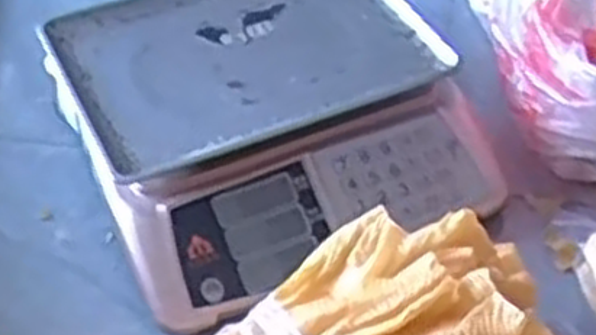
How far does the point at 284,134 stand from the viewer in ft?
2.96

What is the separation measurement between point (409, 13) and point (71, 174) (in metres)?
0.36

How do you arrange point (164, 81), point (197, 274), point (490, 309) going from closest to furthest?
point (490, 309) < point (197, 274) < point (164, 81)

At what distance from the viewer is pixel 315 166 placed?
907mm

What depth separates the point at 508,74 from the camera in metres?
0.96

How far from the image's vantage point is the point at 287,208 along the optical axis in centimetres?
89.0

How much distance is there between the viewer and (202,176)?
886mm

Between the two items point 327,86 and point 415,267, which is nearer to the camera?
point 415,267

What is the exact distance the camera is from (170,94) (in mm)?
934

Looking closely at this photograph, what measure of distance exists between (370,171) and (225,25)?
216mm

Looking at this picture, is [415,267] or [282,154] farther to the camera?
[282,154]

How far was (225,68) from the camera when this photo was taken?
962 mm

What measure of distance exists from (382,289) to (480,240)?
0.331ft

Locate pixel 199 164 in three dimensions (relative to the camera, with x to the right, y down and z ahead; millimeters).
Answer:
(-85, -3, 883)

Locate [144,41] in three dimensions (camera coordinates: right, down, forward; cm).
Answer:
(-14.9, -12.2, 98.9)

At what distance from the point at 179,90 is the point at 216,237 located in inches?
5.93

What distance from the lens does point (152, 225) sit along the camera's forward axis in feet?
2.83

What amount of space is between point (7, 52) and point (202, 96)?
0.30 metres

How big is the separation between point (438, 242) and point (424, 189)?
190 mm

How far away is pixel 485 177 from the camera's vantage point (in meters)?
0.95

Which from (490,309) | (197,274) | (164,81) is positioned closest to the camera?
(490,309)

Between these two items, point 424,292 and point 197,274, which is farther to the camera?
point 197,274

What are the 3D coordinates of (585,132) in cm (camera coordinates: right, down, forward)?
(25.1, -3.1, 91.0)
